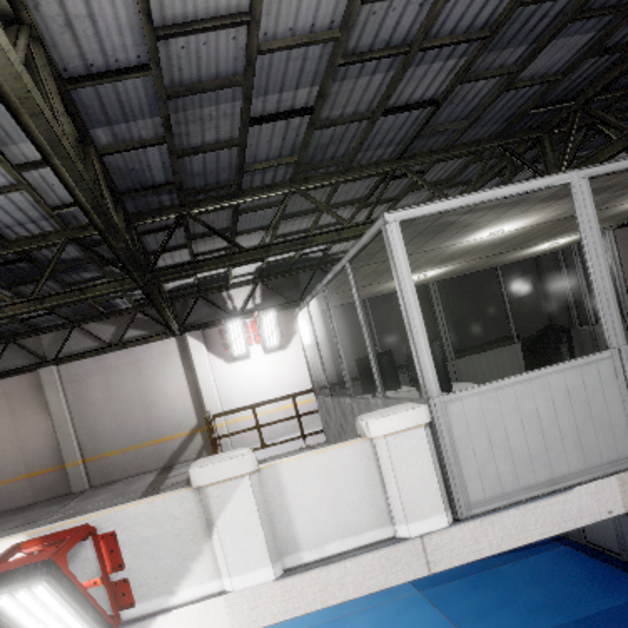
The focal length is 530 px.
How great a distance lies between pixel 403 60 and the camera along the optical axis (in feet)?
22.3

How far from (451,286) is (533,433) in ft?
43.4

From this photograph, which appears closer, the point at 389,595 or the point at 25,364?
the point at 389,595

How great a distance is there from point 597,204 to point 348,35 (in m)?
3.99

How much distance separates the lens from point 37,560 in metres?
3.26

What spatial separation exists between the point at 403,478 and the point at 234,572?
177cm

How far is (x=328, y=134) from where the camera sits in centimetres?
825

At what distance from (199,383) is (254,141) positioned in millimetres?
9739

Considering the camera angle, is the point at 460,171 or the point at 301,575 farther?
the point at 460,171

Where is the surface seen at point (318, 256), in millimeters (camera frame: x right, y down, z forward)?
(77, -1573, 16393)

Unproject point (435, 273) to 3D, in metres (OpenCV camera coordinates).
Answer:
(2.20, -0.66, 10.24)

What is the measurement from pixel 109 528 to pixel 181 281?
1078 cm

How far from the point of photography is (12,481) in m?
14.7

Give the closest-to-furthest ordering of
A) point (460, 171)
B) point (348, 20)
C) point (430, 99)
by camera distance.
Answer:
point (348, 20)
point (430, 99)
point (460, 171)

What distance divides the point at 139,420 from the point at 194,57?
1228 centimetres

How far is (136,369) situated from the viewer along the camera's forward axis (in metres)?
15.9

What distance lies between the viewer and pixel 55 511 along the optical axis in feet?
39.5

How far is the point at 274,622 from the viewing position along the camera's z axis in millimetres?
4473

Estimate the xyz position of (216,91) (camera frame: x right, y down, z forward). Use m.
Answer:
(-1.10, -2.38, 6.29)

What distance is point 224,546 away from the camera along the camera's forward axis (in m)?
4.47

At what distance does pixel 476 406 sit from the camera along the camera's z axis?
516 centimetres

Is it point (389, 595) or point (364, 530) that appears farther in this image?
point (389, 595)

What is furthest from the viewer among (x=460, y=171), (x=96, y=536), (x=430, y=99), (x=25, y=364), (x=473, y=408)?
(x=25, y=364)
